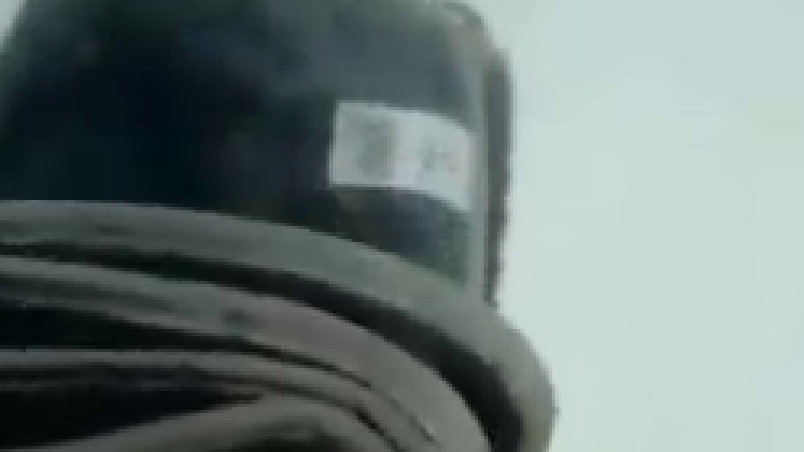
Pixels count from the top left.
The grey fluffy towel at column 140, row 324 is fixed. To meet it, should the white label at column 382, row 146 go farther from the camera or closer to the camera? Select one of those two.
1. closer
2. farther
1.
Getting the grey fluffy towel at column 140, row 324 to the white label means moving it which way on screen, right or left?
1. right
2. left
1.
in the photo, does the white label have to go down or up to get to the grey fluffy towel at column 140, row 324?
1. up
2. down
2.
